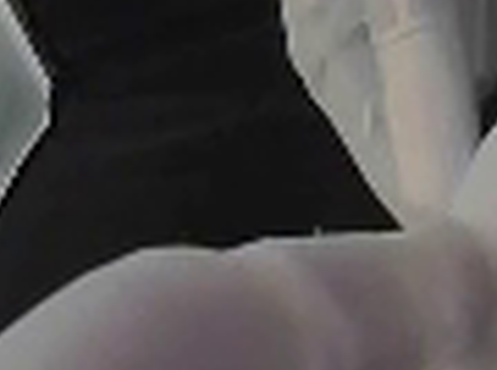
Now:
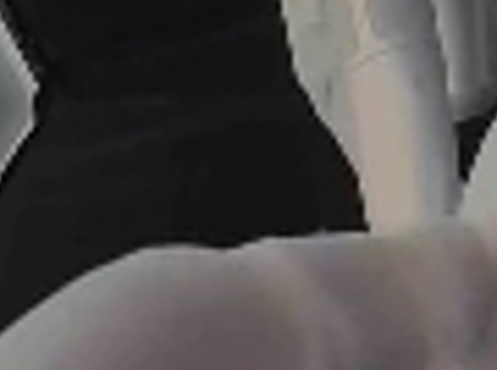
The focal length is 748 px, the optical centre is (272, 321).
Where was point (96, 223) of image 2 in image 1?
[103, 223]
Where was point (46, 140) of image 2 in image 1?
[58, 140]
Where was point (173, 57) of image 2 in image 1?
[188, 59]
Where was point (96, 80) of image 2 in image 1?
[109, 80]
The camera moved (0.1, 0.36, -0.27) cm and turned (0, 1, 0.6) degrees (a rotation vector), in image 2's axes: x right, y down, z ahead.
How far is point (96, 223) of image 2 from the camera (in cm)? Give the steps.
In image 1: (103, 223)
Lens distortion: too large to triangulate
Estimated depth ≈ 136.6 cm
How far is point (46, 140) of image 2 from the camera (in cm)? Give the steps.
In image 1: (58, 140)
Lens distortion: too large to triangulate
Estimated depth ≈ 161.0 cm
